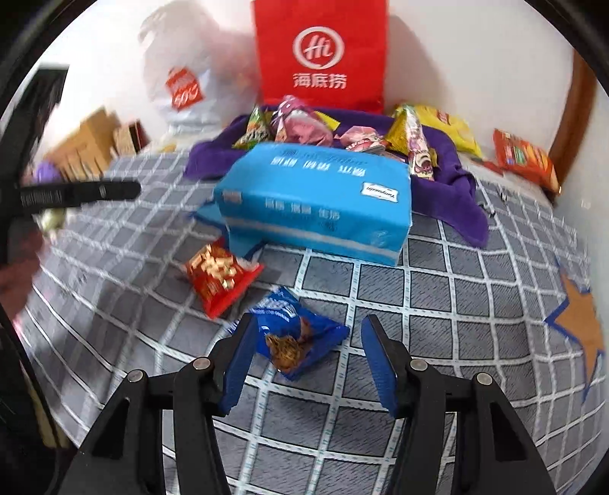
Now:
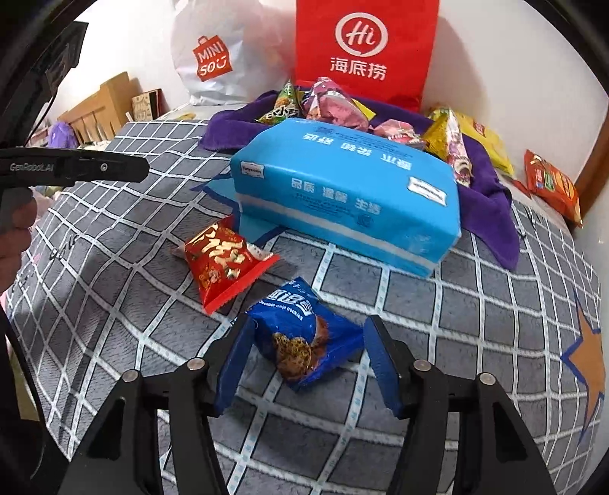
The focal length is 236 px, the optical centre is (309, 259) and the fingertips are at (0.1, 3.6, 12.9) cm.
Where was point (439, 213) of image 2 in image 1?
[391, 210]
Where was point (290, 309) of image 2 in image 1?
[277, 313]
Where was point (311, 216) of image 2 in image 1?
[287, 227]
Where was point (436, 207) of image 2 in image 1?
[388, 205]
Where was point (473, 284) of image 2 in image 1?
[442, 265]
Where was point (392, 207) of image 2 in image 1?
[349, 212]
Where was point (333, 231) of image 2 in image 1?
[307, 238]
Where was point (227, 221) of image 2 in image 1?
[218, 241]
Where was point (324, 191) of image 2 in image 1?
[292, 207]
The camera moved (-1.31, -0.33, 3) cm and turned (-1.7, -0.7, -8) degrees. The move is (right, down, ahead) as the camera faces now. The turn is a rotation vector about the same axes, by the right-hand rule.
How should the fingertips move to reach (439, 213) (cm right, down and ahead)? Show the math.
Match in image 1: (391, 210)
Lens distortion: too large to triangulate
Depth by eye ≈ 11.8 cm
Right of the camera ≈ 7.5 cm
Down from the camera ≈ -2.6 cm
From the fingertips = (right, down, depth) − fingertips = (7.5, -2.6, 11.8) − (0.1, 3.6, 12.9) = (7.4, -6.2, -1.1) cm
If I closed now, would that point be between the fingertips? no
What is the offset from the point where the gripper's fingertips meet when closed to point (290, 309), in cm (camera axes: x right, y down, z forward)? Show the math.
Match in image 1: (277, 313)
Lens distortion: small
With the camera's turn undone = (277, 313) rotated by (1.7, 0.7, 8) degrees = (273, 301)
Disparity in x = 273 − 290 = -17 px
Pixels from centre = 273 − 309 = -36 px
Depth = (focal length × move right − pixels from centre × move ahead) / disparity = (236 × (-1.31) − (-36) × 3) / (-17) = (-309.16 − (-108)) / (-17) = -201.16 / (-17) = 11.8 cm
Right of the camera = (x − centre x) × depth / focal length = (290 − 309) × 11.8 / 236 = -1.0 cm
Down from the camera = (y − centre y) × depth / focal length = (309 − 259) × 11.8 / 236 = 2.5 cm
From the fingertips = (right, down, depth) − fingertips = (-1.0, 2.5, 11.8) − (0.1, 3.6, 12.9) = (-1.1, -1.1, -1.1) cm
If I closed now, would that point be between the fingertips? maybe
